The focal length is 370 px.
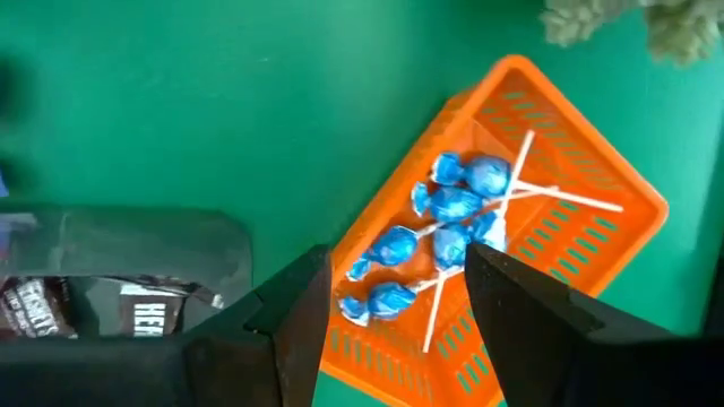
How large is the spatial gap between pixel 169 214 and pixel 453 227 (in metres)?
0.149

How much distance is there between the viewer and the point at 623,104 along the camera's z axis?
0.213 m

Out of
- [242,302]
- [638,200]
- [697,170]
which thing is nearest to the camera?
[242,302]

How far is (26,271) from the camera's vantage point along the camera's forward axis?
0.169 m

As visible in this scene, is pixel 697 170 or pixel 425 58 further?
pixel 697 170

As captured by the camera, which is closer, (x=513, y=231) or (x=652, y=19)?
(x=652, y=19)

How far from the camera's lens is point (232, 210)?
0.194 m

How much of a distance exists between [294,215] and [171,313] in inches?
3.19

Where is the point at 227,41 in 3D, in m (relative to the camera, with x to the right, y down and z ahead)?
(-0.062, -0.075, 0.172)

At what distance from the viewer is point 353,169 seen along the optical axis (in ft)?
0.652

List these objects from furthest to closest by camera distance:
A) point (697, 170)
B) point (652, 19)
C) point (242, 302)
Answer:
1. point (697, 170)
2. point (652, 19)
3. point (242, 302)

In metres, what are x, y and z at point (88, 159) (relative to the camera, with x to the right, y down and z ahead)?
(-0.131, -0.020, 0.177)

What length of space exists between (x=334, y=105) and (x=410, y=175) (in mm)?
66

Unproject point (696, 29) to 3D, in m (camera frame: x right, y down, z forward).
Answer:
(0.106, -0.054, 0.116)

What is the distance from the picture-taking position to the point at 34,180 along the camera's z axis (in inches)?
6.90

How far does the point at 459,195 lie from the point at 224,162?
0.402 feet

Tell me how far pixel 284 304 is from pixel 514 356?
0.166ft

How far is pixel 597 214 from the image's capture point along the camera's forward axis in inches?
7.48

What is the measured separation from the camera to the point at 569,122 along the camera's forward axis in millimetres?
150

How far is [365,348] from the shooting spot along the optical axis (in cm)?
19.0

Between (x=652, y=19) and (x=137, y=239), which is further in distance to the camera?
(x=137, y=239)

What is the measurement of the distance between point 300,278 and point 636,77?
23.2 centimetres

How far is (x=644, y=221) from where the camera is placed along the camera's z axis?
0.562ft
